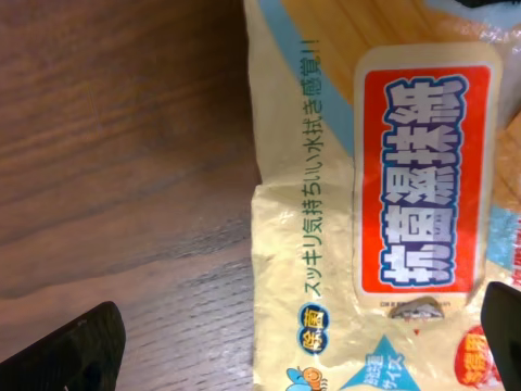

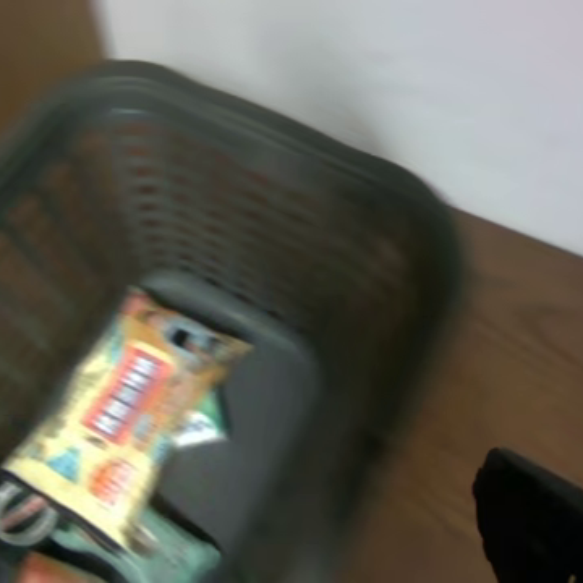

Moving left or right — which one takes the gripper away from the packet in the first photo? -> left
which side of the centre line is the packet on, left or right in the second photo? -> left
